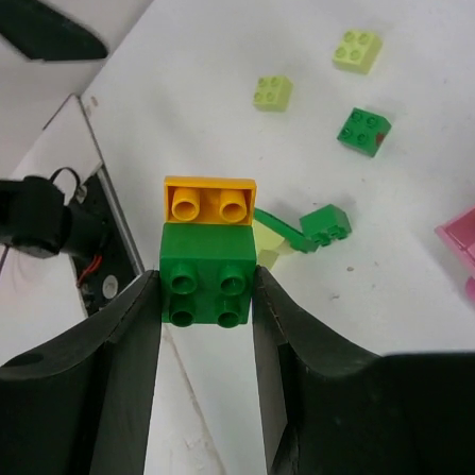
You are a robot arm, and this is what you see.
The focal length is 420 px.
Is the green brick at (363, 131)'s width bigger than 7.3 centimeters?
no
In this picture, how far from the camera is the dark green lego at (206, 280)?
It's 14.0 centimeters away.
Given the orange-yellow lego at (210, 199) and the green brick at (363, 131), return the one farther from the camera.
The green brick is further.
